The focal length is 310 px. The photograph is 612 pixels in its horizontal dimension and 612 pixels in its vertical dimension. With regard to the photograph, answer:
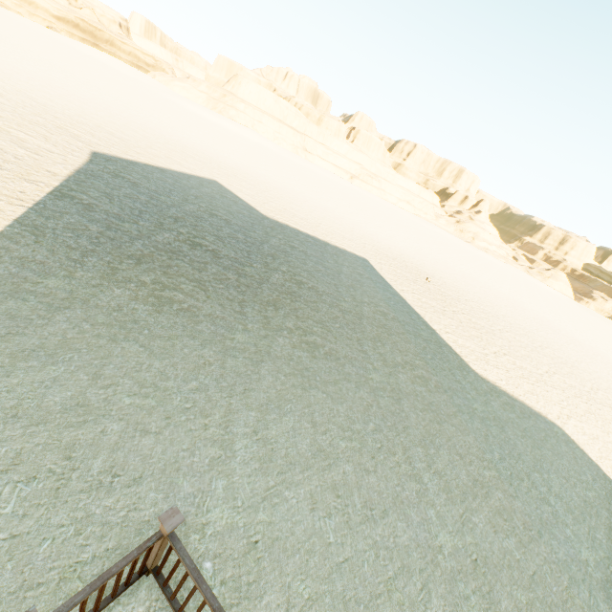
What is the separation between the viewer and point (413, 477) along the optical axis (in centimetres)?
576

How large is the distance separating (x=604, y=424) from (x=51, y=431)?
18558 millimetres

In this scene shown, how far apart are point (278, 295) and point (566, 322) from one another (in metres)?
42.5

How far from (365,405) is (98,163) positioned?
13.5 m

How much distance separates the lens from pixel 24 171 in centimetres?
895

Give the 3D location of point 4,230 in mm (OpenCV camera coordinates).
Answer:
(-6359, -1582, 6449)

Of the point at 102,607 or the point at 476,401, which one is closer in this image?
the point at 102,607

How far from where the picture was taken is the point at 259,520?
399 centimetres

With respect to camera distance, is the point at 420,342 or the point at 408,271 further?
the point at 408,271

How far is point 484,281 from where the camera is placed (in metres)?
35.0

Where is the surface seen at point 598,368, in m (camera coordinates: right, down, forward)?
(21.15, 4.54, 22.16)

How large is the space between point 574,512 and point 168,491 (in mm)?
8856

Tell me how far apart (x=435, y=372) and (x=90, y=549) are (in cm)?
933

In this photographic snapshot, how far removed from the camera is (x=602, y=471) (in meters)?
9.29

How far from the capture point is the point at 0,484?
319 centimetres

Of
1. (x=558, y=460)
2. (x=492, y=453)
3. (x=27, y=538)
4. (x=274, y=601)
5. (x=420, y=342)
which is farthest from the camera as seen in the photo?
(x=420, y=342)

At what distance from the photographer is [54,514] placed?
3.17 meters

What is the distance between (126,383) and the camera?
15.6 feet

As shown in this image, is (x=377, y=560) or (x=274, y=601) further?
(x=377, y=560)

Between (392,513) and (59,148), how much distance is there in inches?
620

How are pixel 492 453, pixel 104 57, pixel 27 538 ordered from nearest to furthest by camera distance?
pixel 27 538
pixel 492 453
pixel 104 57

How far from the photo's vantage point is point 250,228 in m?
13.8

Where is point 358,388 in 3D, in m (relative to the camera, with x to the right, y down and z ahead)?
(1.25, 1.98, 7.32)
